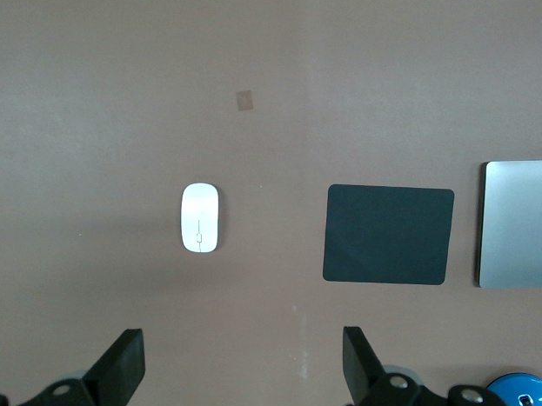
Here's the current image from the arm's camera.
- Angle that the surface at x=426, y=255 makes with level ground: 0°
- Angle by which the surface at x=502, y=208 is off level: 1°
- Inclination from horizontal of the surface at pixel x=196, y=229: 3°
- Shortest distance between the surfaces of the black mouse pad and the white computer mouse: 17 cm
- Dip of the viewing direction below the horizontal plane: 83°
